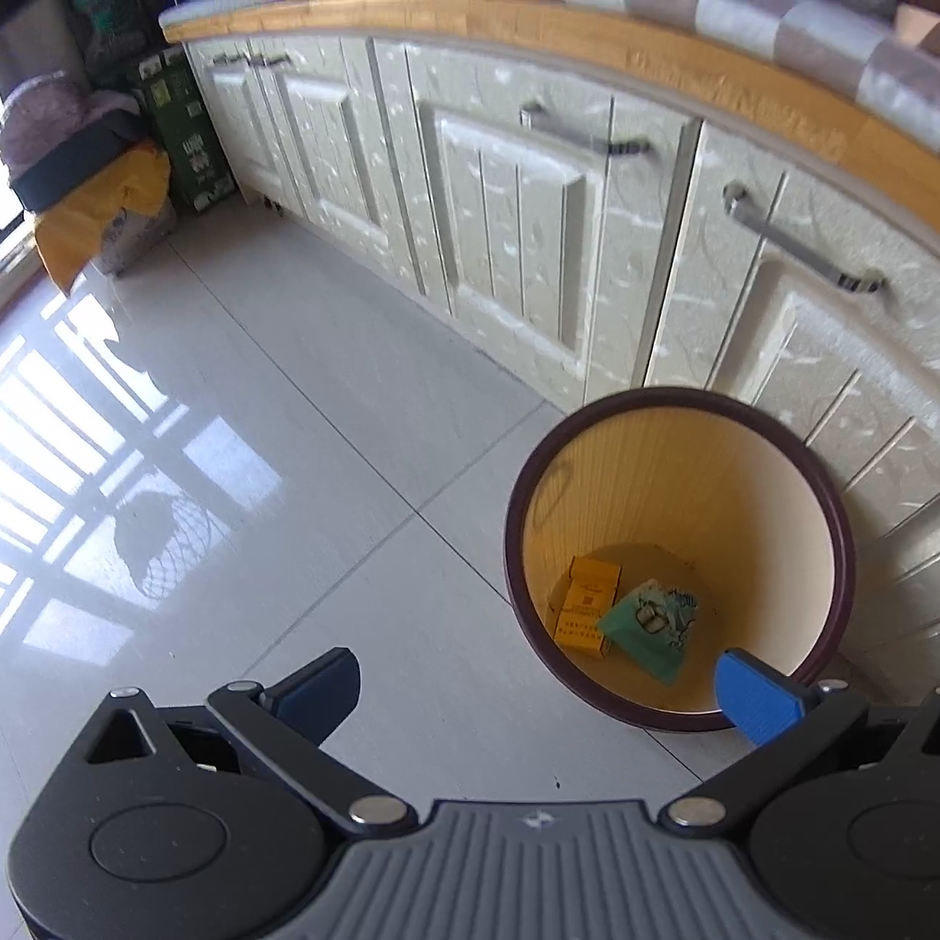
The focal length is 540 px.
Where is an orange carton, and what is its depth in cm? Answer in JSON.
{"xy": [585, 607], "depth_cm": 56.0}
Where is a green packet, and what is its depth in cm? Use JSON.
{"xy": [650, 625], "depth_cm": 52.9}
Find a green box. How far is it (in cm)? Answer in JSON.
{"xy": [191, 145], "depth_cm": 78.0}
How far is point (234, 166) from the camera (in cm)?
81.5
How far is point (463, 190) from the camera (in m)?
0.442
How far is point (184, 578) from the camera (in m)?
0.611
